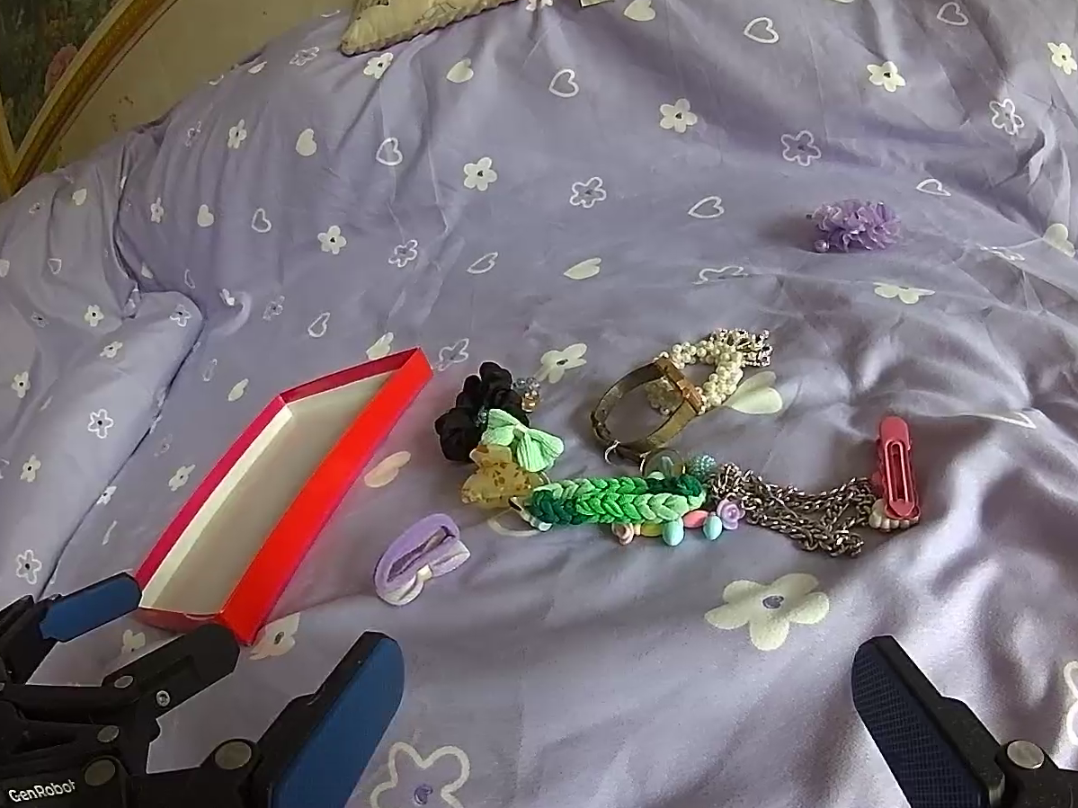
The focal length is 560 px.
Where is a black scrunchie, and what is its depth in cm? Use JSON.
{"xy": [489, 387], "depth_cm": 35.1}
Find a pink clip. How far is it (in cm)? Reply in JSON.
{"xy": [894, 481], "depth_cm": 21.7}
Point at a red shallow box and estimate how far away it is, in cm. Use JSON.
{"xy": [240, 537], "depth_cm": 36.8}
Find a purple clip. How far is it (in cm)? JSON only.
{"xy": [430, 550], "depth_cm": 25.5}
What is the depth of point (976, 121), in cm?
40.8
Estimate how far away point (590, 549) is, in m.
0.246
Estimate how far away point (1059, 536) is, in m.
0.170
